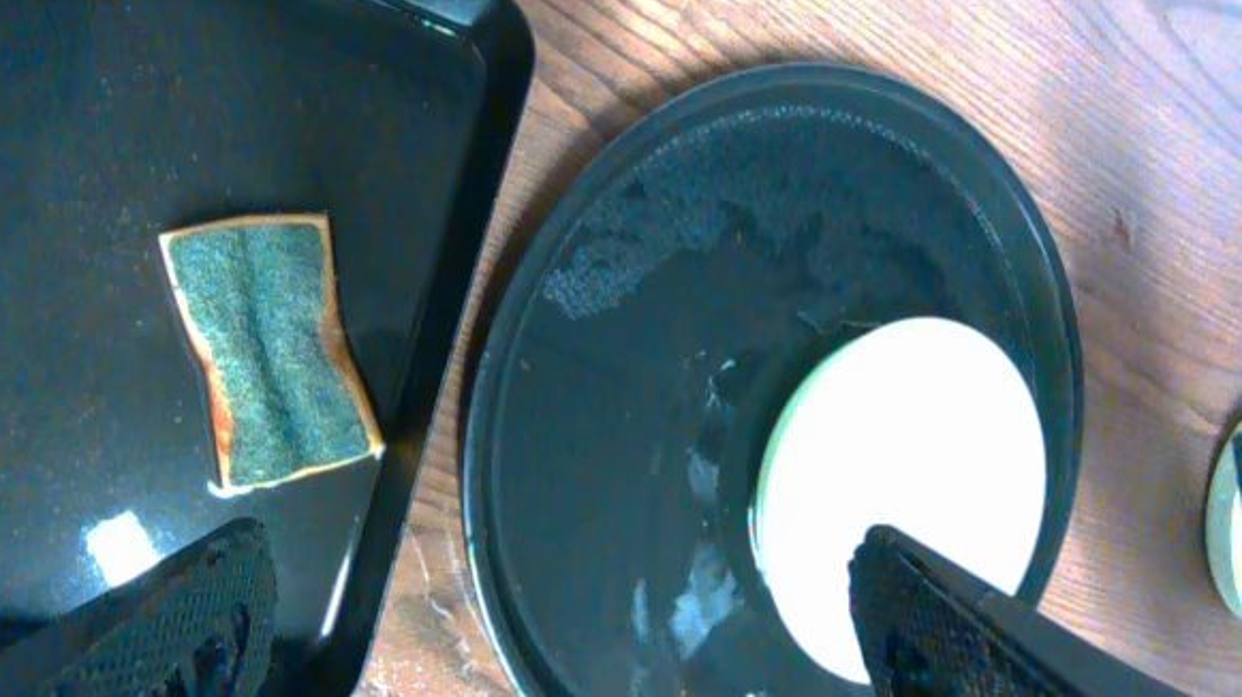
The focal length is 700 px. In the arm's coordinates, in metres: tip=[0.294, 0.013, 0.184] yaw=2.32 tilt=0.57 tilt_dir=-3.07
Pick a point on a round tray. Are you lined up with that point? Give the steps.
Round tray: pixel (730, 208)
Spot straight below the gripper: (374, 388)
Error right in the image ≈ 0.161 m
Error up in the image ≈ 0.079 m
Image right, in the arm's axes = (cos(yaw), sin(yaw)) = (cos(2.32), sin(2.32)) = (-0.681, 0.732)
Image up, in the arm's axes = (-sin(yaw), cos(yaw)) = (-0.732, -0.681)
Move = error right × image right + error up × image up = 0.161 × (-0.681, 0.732) + 0.079 × (-0.732, -0.681) = (-0.167, 0.064) m
Goal = tip + move = (0.294, 0.013) + (-0.167, 0.064) = (0.127, 0.077) m
Distance to move = √((-0.167)² + 0.064²) = 0.179 m
Lined up (within 0.02 m)? 0.179 ≥ 0.02, so no
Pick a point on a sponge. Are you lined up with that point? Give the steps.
Sponge: pixel (270, 351)
Spot straight below the gripper: (374, 388)
Error right in the image ≈ -0.037 m
Error up in the image ≈ 0.017 m
Image right, in the arm's axes = (cos(yaw), sin(yaw)) = (cos(2.32), sin(2.32)) = (-0.681, 0.732)
Image up, in the arm's axes = (-sin(yaw), cos(yaw)) = (-0.732, -0.681)
Move = error right × image right + error up × image up = -0.037 × (-0.681, 0.732) + 0.017 × (-0.732, -0.681) = (0.013, -0.039) m
Goal = tip + move = (0.294, 0.013) + (0.013, -0.039) = (0.307, -0.026) m
Distance to move = √(0.013² + (-0.039)²) = 0.041 m
Lined up (within 0.02 m)? 0.041 ≥ 0.02, so no
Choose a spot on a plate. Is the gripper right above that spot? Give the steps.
Plate: pixel (922, 443)
Spot straight below the gripper: (374, 388)
Error right in the image ≈ 0.282 m
Error up in the image ≈ -0.039 m
Image right, in the arm's axes = (cos(yaw), sin(yaw)) = (cos(2.32), sin(2.32)) = (-0.681, 0.732)
Image up, in the arm's axes = (-sin(yaw), cos(yaw)) = (-0.732, -0.681)
Move = error right × image right + error up × image up = 0.282 × (-0.681, 0.732) + (-0.039) × (-0.732, -0.681) = (-0.163, 0.233) m
Goal = tip + move = (0.294, 0.013) + (-0.163, 0.233) = (0.131, 0.246) m
Distance to move = √((-0.163)² + 0.233²) = 0.284 m
Lined up (within 0.02 m)? 0.284 ≥ 0.02, so no
